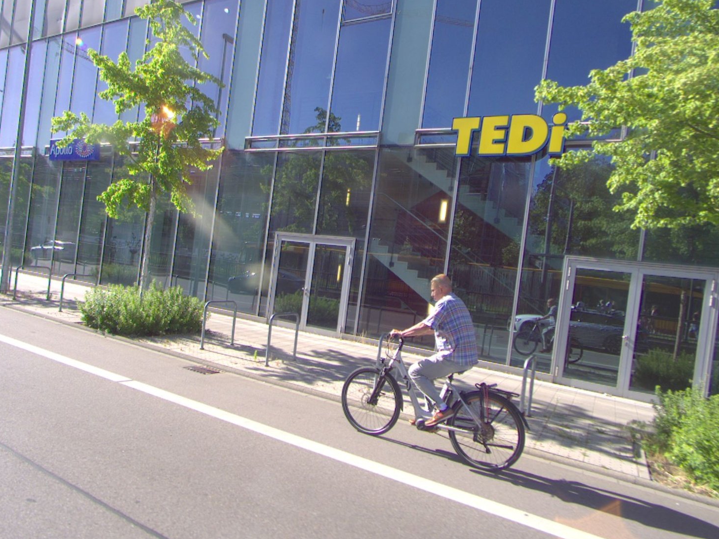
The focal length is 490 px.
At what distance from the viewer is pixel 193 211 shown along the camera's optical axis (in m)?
11.3

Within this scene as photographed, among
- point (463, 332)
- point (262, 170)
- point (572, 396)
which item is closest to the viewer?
point (463, 332)

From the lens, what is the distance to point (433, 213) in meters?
14.0

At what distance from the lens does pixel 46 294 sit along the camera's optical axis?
44.6ft

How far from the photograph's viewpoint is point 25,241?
18.4m

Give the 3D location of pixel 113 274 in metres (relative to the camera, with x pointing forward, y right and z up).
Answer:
(19.84, -10.45, -0.20)

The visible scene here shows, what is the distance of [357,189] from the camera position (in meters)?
17.1

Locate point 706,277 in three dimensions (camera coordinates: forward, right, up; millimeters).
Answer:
(8920, 5913, -138)

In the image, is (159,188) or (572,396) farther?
(159,188)

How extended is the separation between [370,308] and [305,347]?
8.88 m

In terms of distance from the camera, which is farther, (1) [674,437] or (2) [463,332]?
(1) [674,437]

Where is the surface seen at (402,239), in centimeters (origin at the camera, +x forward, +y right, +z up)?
(1444, 122, 84)

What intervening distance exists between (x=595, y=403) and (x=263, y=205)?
10962 mm

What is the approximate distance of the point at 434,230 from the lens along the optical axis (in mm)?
14044

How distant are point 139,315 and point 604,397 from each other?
8.78m

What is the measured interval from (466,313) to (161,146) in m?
8.31

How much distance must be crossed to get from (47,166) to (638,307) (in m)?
19.8

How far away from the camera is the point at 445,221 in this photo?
549 inches

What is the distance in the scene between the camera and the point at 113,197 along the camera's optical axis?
1062 centimetres

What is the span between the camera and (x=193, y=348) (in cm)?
868

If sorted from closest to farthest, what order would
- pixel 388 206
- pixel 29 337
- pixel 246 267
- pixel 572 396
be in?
pixel 29 337 → pixel 572 396 → pixel 388 206 → pixel 246 267

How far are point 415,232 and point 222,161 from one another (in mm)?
5954

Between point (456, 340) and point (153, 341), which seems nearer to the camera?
point (456, 340)
